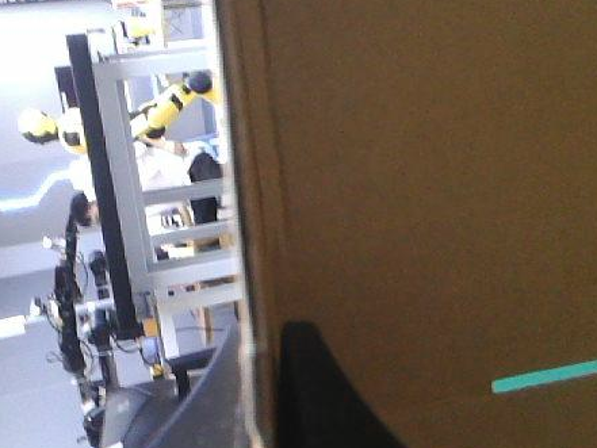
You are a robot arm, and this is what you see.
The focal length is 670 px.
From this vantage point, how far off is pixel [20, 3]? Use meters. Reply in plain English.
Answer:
That's 4.3 meters.
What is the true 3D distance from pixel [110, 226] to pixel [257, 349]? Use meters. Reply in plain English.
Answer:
It's about 1.3 meters.
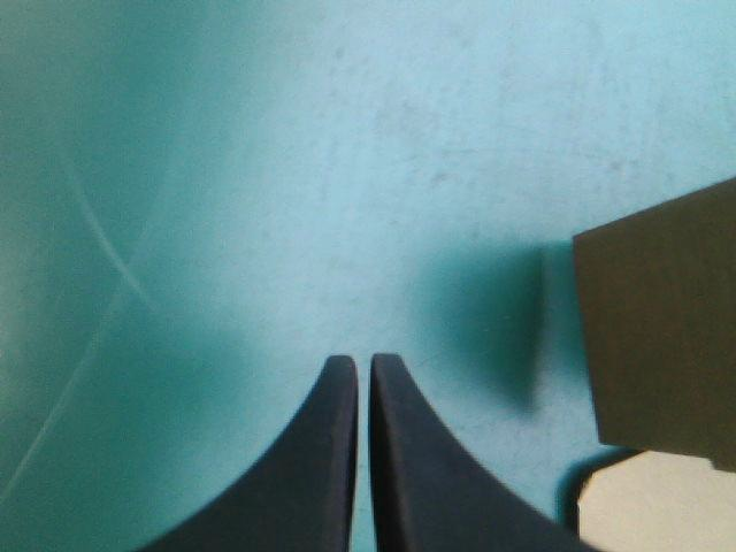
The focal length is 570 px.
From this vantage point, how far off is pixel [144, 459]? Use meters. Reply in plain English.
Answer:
That's 0.2 meters.
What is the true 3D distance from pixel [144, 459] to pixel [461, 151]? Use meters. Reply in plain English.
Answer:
It's about 0.2 meters.
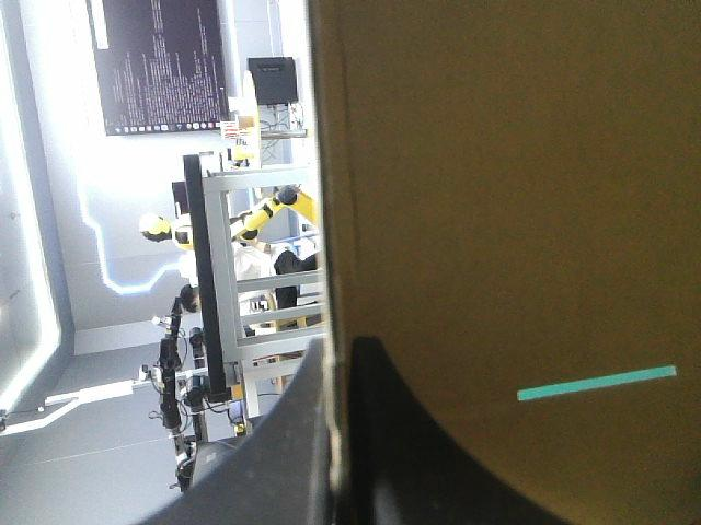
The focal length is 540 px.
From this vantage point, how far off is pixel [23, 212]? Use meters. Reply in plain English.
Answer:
That's 4.2 meters.
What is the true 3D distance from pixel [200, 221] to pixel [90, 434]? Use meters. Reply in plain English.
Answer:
It's about 2.8 meters.
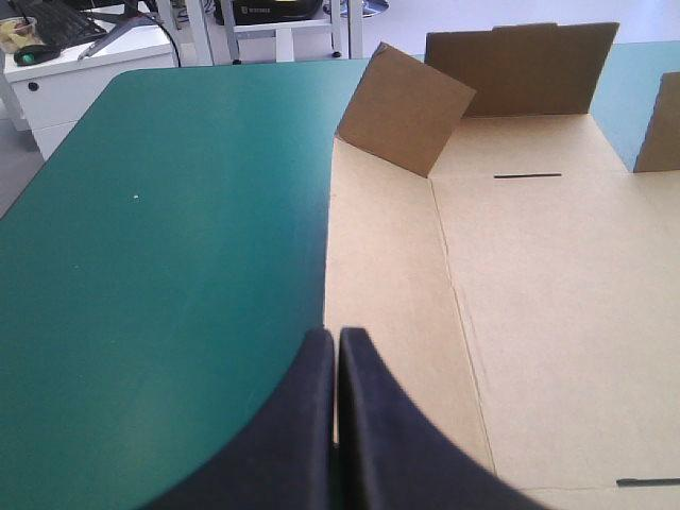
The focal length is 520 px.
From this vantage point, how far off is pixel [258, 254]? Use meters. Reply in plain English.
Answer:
That's 0.4 meters.
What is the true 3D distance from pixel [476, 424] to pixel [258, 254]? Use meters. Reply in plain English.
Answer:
It's about 0.2 meters.
